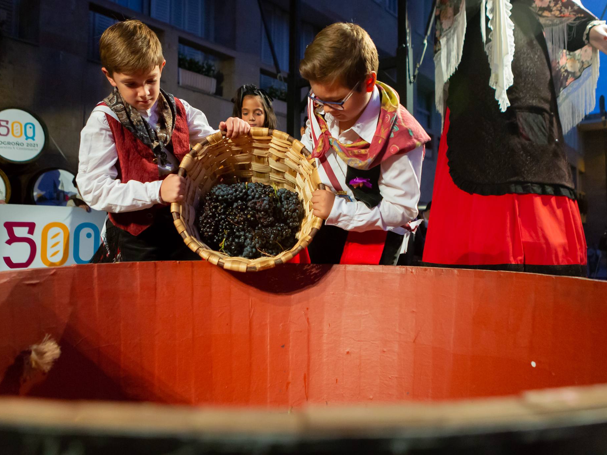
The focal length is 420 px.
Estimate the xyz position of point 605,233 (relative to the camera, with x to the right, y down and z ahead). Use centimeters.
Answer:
(311, 6, 430)

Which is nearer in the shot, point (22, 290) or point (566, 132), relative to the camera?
point (22, 290)

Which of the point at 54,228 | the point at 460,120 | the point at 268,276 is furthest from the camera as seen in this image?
the point at 54,228

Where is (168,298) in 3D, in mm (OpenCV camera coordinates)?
(-271, 142, 854)

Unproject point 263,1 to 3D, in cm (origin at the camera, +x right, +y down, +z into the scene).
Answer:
(-61, -347, 649)

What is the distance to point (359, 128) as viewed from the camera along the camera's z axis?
40.0 inches

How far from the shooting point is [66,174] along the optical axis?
3.91 m

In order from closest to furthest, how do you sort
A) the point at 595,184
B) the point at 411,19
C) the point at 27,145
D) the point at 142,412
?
the point at 142,412 → the point at 27,145 → the point at 411,19 → the point at 595,184

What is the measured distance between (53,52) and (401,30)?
3394mm

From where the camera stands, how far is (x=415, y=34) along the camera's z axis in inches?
352

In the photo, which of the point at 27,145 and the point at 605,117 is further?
the point at 27,145

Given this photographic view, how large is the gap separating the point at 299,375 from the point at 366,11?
8394 mm

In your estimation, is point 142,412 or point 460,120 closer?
point 142,412

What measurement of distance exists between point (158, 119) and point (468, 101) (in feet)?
2.93

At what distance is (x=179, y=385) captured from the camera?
0.84 meters

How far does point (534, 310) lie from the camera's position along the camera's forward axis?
2.31 feet

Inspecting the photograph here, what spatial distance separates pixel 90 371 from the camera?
0.77 m

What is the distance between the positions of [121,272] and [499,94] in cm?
101

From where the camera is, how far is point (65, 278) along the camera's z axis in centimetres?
75

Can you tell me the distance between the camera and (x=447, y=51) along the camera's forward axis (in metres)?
1.31

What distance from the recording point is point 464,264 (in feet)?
3.82

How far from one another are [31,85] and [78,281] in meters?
4.21

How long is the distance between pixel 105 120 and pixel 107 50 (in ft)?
0.55
